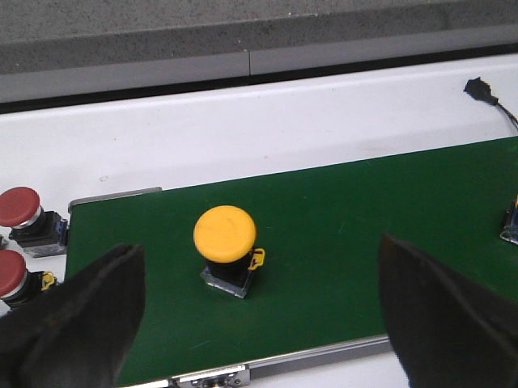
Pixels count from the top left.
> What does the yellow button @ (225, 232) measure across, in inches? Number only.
1.5
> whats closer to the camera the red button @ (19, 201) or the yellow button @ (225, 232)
yellow button
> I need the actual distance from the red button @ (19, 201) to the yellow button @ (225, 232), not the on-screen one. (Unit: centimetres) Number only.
19.6
